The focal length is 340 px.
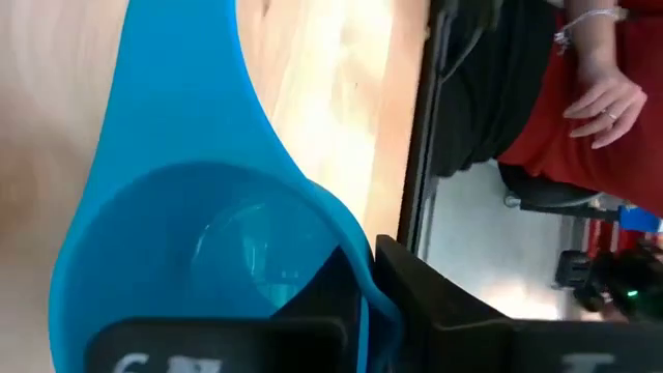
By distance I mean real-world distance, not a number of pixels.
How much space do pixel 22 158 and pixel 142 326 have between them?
101 millimetres

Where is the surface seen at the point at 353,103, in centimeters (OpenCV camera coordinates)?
(1.3, -5.8, 22.1)

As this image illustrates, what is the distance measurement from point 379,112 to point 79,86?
6.94 inches

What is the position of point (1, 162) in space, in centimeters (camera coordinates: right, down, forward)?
(-9.7, -0.8, 9.7)

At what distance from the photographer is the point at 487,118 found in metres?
0.558

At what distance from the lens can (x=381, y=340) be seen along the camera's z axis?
8.0cm

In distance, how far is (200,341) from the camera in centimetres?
3.5

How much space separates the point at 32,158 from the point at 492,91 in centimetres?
58.7

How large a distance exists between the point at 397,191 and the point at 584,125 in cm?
46.0

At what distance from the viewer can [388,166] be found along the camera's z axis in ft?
0.832

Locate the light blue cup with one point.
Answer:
(198, 280)

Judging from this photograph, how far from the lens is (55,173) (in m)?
0.106

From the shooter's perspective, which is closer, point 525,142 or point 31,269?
point 31,269

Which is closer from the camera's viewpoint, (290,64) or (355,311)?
(355,311)

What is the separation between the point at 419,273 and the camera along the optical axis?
0.254 ft

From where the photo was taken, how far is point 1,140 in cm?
9.7

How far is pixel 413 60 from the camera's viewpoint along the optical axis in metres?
0.263

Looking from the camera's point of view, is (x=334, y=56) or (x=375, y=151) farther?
(x=375, y=151)
